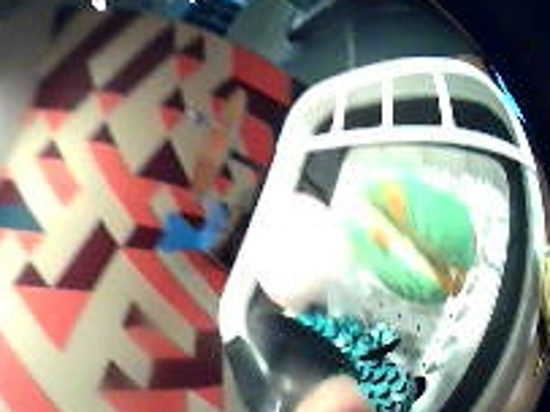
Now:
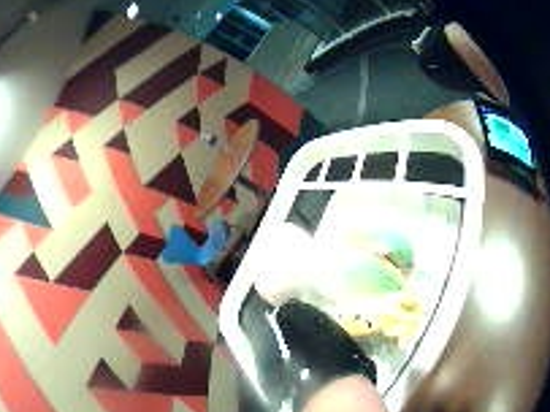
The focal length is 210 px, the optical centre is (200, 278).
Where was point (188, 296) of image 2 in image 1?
[192, 284]
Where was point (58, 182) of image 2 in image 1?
[45, 185]
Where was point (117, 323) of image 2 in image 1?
[123, 322]
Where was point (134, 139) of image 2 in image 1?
[117, 129]
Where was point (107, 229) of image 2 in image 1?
[101, 225]
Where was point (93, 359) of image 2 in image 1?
[102, 361]
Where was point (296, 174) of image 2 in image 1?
[299, 130]
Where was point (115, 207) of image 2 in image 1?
[107, 201]
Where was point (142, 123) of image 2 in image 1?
[123, 112]
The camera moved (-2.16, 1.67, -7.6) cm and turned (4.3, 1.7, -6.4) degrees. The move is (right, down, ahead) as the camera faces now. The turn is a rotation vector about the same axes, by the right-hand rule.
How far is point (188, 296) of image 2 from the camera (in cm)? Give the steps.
Match in image 1: (192, 284)
Lens distortion: small
Without the rotation = (192, 284) rotated by (-4.3, -1.7, 6.4) degrees = (184, 299)
Parallax in x = 184 - 188 = -4 px, too small to triangulate
Estimated depth ≈ 211.3 cm
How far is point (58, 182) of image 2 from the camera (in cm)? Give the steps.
Match in image 1: (45, 185)
Lens distortion: too large to triangulate
Estimated depth ≈ 176.5 cm
